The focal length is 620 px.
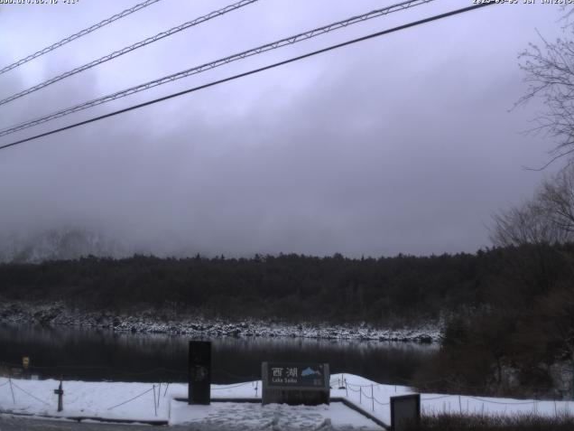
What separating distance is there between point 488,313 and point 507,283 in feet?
11.4

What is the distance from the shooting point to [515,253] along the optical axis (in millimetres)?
50663

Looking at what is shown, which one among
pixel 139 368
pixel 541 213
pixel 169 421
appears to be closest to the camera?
pixel 169 421

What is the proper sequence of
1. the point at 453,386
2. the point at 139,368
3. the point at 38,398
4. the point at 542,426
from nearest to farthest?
the point at 542,426
the point at 38,398
the point at 453,386
the point at 139,368

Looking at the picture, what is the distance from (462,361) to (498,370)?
243cm

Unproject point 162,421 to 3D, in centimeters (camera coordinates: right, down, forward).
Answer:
(-365, 600, 1815)

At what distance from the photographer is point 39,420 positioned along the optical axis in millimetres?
18484

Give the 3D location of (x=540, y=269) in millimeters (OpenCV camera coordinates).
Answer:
(19204, 4106, 47132)

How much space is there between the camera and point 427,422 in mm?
14827

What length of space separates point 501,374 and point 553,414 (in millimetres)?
23712

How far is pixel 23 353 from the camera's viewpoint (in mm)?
71306

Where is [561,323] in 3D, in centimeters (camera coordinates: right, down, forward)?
(1608, 634, 3636)

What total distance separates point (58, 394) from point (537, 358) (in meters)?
28.5

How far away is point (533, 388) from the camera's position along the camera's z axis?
34.6 m

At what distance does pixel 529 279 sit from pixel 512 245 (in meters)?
5.26

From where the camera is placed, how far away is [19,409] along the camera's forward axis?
20.1 m

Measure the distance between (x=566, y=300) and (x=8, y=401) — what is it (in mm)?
28490

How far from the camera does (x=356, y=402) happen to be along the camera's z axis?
21314 millimetres

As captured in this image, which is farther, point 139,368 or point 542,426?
point 139,368

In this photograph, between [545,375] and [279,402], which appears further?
[545,375]

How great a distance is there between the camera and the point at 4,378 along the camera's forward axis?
2798cm

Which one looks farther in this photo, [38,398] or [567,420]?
[38,398]

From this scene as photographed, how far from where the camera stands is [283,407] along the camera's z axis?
812 inches
